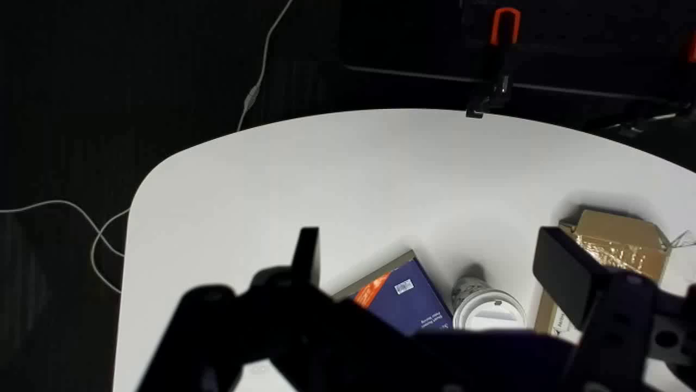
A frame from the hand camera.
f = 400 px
**Find the real distance, not the image one, between the point at (101, 363) and the point at (558, 147). Answer in m.**
I get 1.79 m.

**Find the real distance, not the image one, between the point at (108, 341) and the point at (255, 37). Answer in m.**
I get 1.30 m.

**Find the real distance, not the image one, between the point at (522, 301) and the point at (201, 139). Answer in m.**
I get 1.21 m.

